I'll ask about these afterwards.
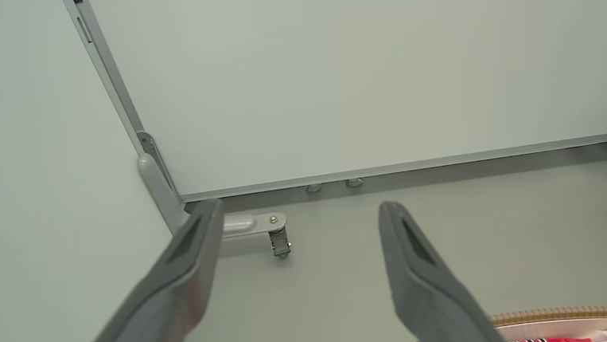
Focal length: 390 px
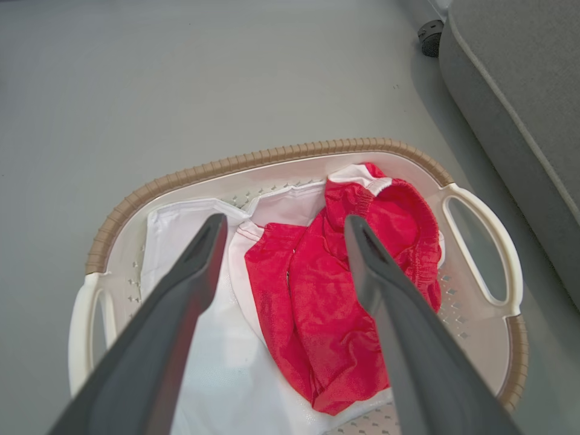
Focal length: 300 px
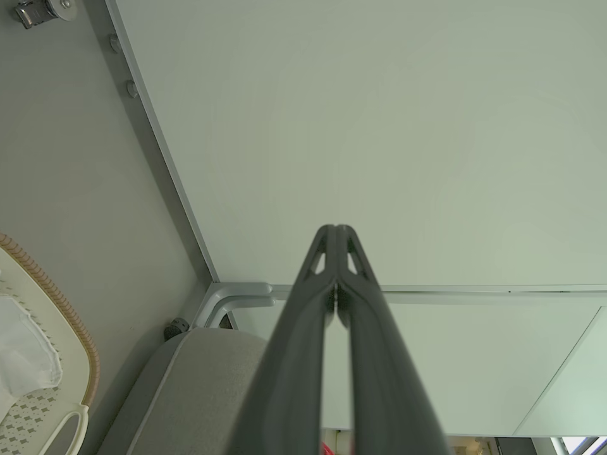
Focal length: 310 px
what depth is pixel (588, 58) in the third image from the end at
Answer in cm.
68.8 cm
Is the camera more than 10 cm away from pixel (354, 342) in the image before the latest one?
Yes
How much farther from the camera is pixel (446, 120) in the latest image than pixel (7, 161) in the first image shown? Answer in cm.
22.0 cm
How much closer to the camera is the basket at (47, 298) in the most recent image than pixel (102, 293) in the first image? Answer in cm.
9.0 cm
